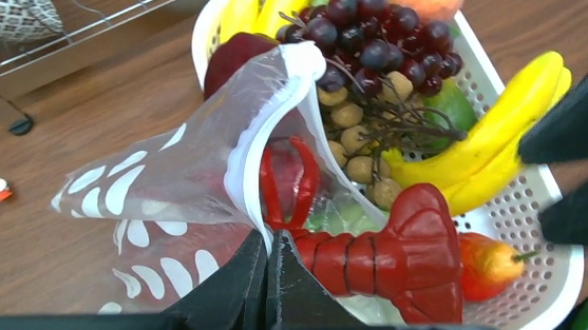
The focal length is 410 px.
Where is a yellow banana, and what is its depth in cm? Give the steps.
Pixel: (240, 13)
Opposite edges: (225, 8), (257, 16)
Size in pixels = sqrt((257 - 225)**2 + (16 - 8)**2) = 33 px
Real size ~ 2.8 cm
Depth = focal length * real size / size in pixels = 410 * 2.8 / 33 = 34.8 cm
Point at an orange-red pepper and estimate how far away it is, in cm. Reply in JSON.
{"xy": [493, 265], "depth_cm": 31.4}
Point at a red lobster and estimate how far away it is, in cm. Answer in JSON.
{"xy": [406, 265], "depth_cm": 20.1}
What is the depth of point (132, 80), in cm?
41.9
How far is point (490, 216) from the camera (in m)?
0.393
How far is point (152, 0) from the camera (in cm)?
40.9
